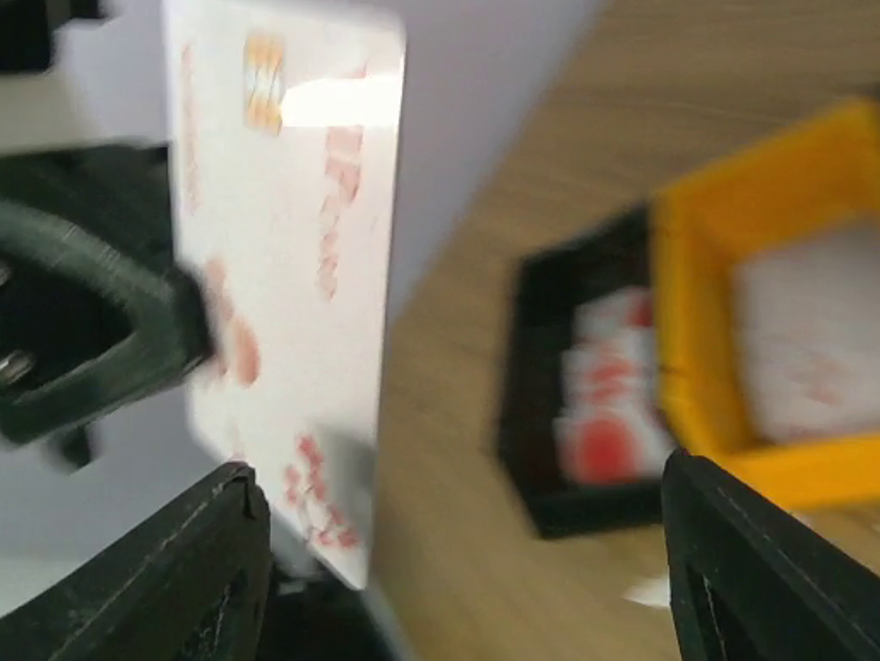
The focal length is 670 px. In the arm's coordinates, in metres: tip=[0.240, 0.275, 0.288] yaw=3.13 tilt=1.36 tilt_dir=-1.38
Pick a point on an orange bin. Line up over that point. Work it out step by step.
Orange bin: at (831, 170)
Where the gripper would land: below the image
Gap right in the image ≈ 0.060 m
Gap up in the image ≈ 0.247 m
Image right, in the arm's axes = (cos(yaw), sin(yaw)) = (cos(3.13), sin(3.13)) = (-1.000, 0.012)
Image up, in the arm's axes = (-sin(yaw), cos(yaw)) = (-0.012, -1.000)
Move = gap right × image right + gap up × image up = 0.060 × (-1.000, 0.012) + 0.247 × (-0.012, -1.000) = (-0.063, -0.246) m
New position = tip + move = (0.240, 0.275) + (-0.063, -0.246) = (0.177, 0.029) m
Distance to move = √((-0.063)² + (-0.246)²) = 0.254 m
Lined up before the move (within 0.02 m)? 0.254 ≥ 0.02, so no
